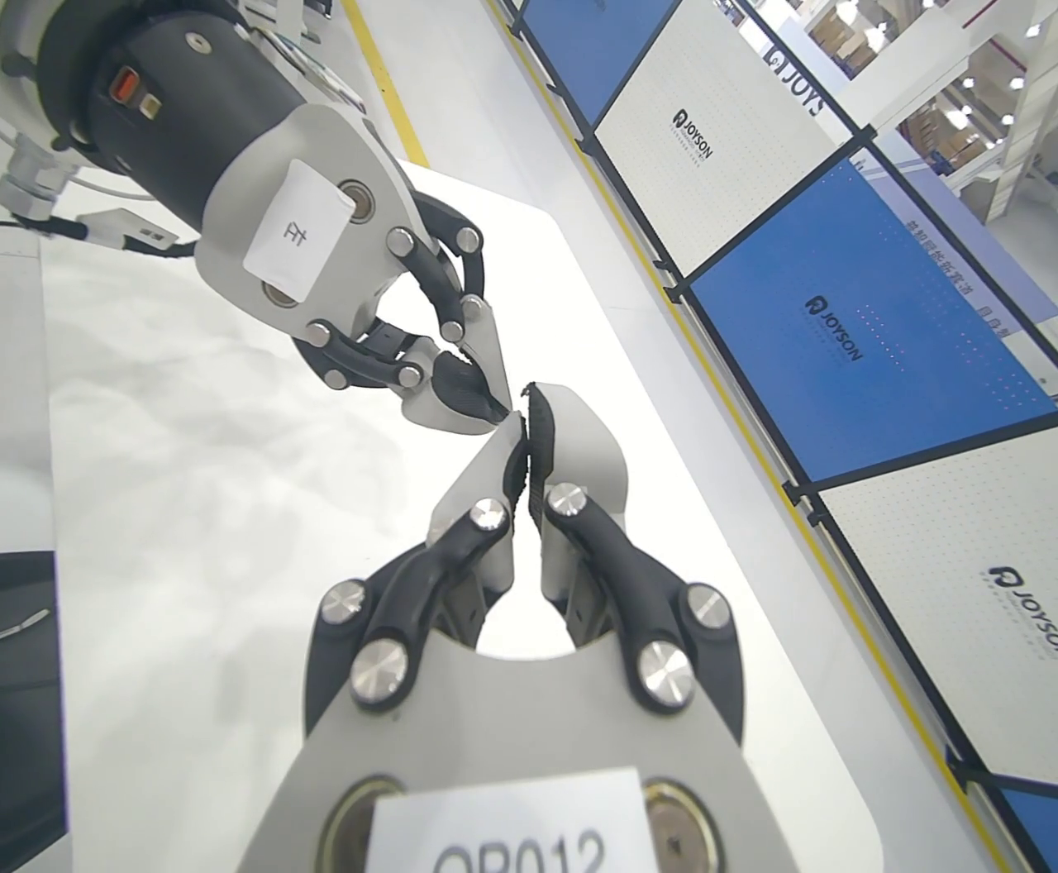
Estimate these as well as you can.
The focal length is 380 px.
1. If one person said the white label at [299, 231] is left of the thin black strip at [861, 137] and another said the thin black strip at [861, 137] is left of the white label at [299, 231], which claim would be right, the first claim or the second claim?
the first claim
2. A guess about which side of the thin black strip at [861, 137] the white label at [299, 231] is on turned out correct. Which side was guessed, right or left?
left
